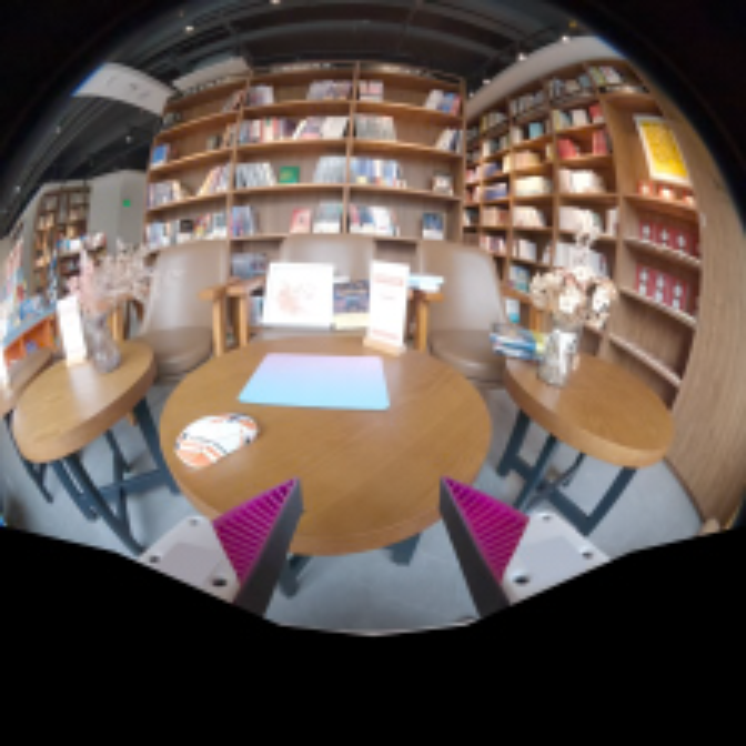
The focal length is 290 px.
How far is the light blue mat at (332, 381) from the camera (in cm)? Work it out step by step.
True size ≈ 26.1 cm
Endpoints: (248, 381), (384, 381)
Apparent size = 384 - 248 = 136 px
Depth = focal length × true size / apparent size = 290 × 26.1 / 136 = 55.7 cm
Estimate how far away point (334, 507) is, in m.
0.289
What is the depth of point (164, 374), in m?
0.806
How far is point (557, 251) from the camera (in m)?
1.994
